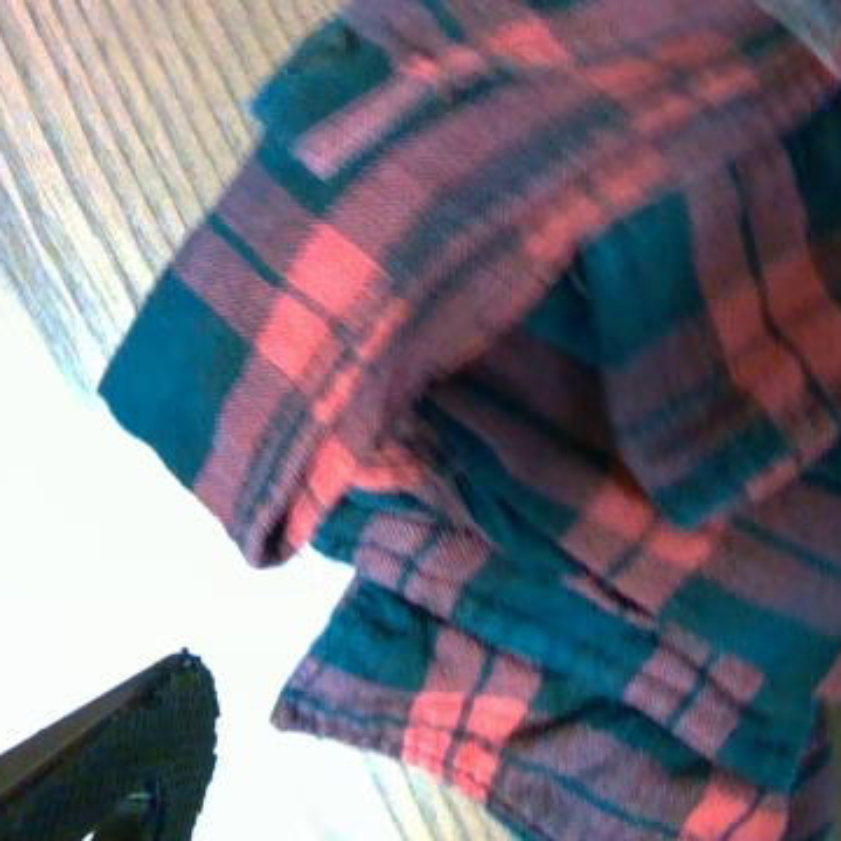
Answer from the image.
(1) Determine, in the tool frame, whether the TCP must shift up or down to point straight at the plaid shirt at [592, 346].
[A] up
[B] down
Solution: A
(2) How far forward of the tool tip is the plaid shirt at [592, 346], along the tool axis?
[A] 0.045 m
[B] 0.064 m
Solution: B
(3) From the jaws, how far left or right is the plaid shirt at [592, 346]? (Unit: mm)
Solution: Right: 15 mm
